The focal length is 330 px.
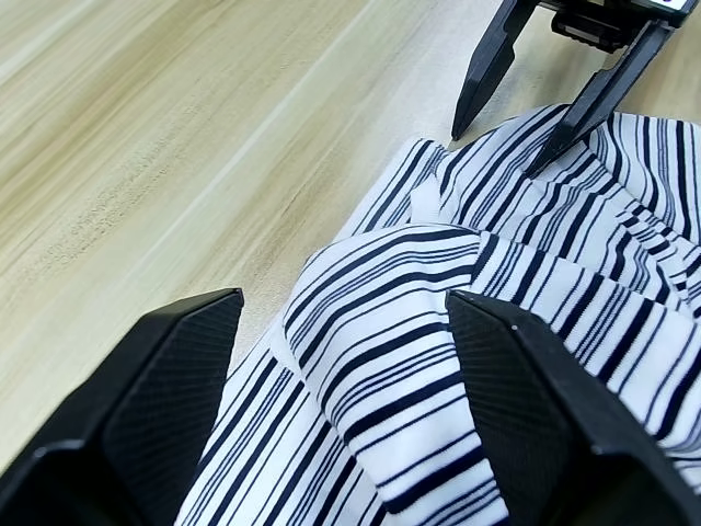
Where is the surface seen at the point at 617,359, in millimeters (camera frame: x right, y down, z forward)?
(114, 35, 144)

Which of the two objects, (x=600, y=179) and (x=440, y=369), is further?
(x=600, y=179)

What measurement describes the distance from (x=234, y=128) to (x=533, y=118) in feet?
0.62

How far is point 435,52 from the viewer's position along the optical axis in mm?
237

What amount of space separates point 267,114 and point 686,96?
27.9 centimetres

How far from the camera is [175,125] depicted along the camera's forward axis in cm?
22.1

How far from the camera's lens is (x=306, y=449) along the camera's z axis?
5.63 inches

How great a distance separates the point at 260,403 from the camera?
152 millimetres

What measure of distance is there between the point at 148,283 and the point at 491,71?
0.23 meters

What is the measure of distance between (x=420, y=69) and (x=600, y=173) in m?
0.14

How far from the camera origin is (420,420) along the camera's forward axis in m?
0.13

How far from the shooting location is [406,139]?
0.21 m

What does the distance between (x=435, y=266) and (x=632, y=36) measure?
0.17 m

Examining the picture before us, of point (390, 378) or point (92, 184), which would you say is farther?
point (92, 184)

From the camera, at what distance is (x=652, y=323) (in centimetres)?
14.7

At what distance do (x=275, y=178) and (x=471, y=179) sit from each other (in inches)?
4.58

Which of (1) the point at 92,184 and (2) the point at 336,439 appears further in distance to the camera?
(1) the point at 92,184

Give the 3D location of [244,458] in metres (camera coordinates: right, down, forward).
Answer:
(-0.047, 0.077, 0.144)

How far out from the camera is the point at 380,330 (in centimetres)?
14.5

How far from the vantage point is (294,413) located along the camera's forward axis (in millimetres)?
148

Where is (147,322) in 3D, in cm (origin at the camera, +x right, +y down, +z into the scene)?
(-4.3, 0.9, 6.8)
